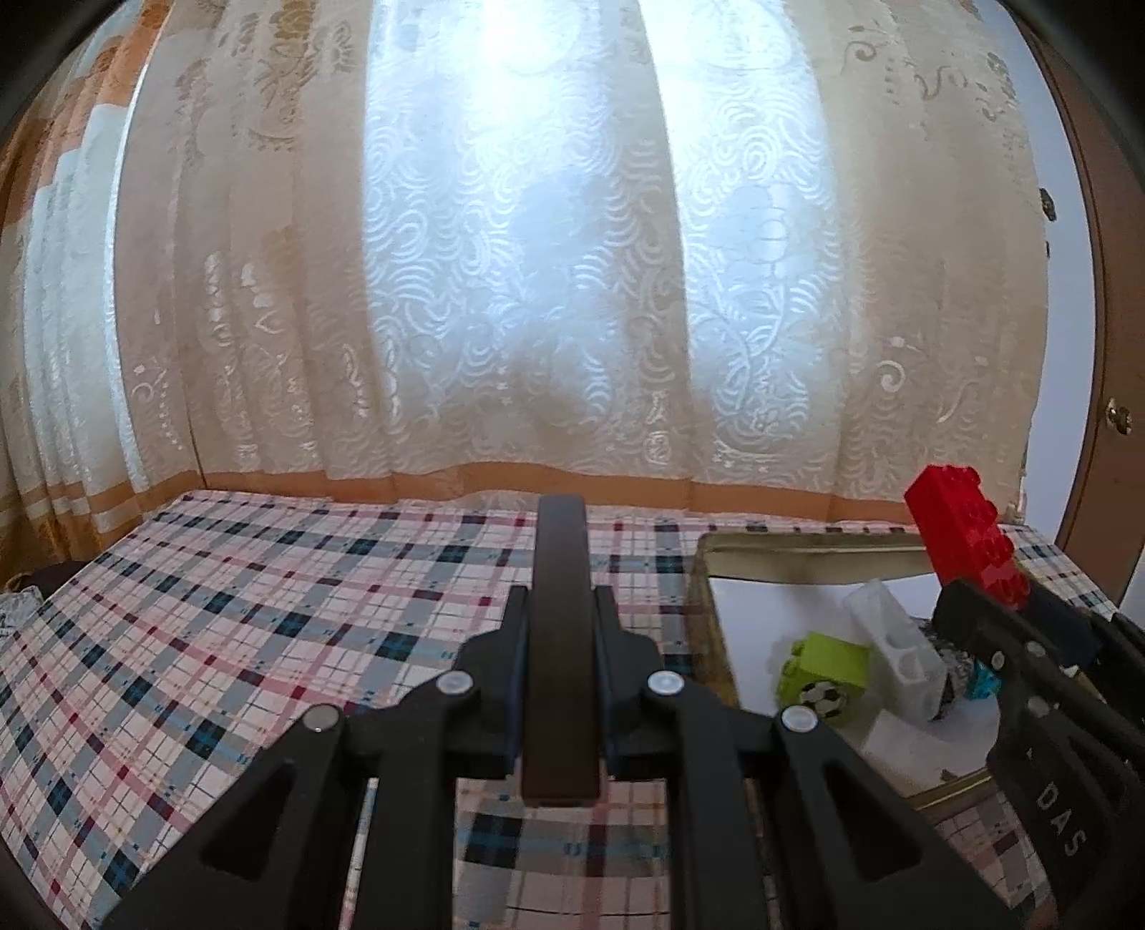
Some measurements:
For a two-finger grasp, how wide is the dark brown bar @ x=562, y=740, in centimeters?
1.5 centimetres.

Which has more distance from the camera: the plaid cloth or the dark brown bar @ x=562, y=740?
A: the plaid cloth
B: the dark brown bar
A

